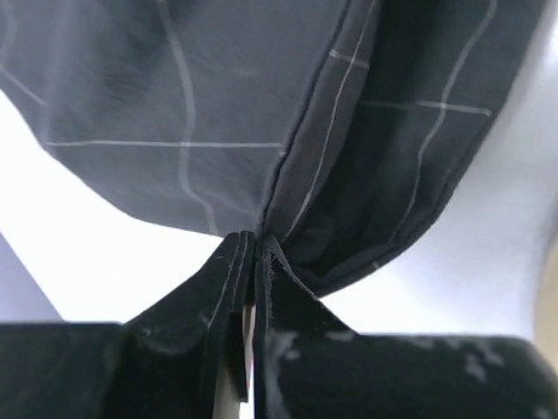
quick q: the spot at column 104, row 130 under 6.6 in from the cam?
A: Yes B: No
B
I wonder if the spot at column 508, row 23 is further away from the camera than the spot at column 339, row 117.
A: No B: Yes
A
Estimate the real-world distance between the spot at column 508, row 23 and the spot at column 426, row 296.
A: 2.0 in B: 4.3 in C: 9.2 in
B
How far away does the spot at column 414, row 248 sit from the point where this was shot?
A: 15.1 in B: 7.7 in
B
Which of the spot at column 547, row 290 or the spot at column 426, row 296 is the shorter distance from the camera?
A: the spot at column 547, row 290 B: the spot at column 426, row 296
A
